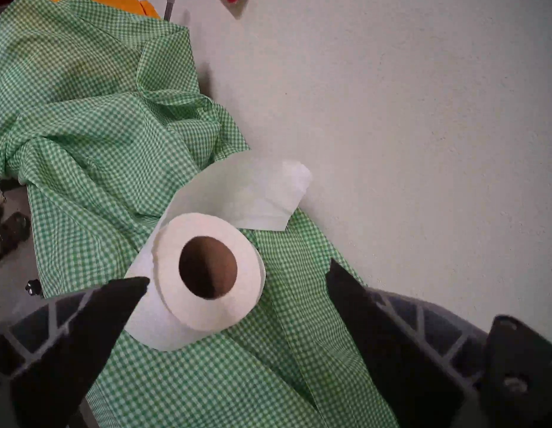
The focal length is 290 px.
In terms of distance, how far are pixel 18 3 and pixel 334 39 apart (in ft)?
1.409

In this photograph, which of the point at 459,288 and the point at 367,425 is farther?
the point at 459,288

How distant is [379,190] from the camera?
38.2 centimetres

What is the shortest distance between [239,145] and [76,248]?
0.986ft

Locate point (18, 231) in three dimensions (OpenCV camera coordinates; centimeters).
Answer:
(-106.7, 8.1, 99.5)

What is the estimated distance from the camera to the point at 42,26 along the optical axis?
30.3cm

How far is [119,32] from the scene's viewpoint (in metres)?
0.389

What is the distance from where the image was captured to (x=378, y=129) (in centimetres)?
35.8

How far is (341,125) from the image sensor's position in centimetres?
39.1

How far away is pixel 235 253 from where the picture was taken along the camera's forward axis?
0.724 feet

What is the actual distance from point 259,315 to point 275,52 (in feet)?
1.241

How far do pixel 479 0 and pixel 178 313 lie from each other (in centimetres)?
38.0

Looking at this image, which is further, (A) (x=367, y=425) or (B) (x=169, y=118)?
(B) (x=169, y=118)

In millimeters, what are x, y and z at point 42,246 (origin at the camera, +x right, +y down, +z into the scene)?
(-232, 34, 248)

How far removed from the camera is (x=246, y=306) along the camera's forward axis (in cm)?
20.3

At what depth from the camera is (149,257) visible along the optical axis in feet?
0.592

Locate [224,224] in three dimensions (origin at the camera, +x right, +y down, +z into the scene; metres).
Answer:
(-0.040, 0.008, 0.228)

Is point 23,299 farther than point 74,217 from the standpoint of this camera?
Yes

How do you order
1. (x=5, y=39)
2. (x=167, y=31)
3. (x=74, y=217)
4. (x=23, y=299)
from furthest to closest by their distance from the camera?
(x=23, y=299), (x=167, y=31), (x=5, y=39), (x=74, y=217)

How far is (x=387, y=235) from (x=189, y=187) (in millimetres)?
279

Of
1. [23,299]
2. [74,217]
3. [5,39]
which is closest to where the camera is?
[74,217]

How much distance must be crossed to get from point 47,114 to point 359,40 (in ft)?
1.288

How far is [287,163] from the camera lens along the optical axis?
29.5 cm
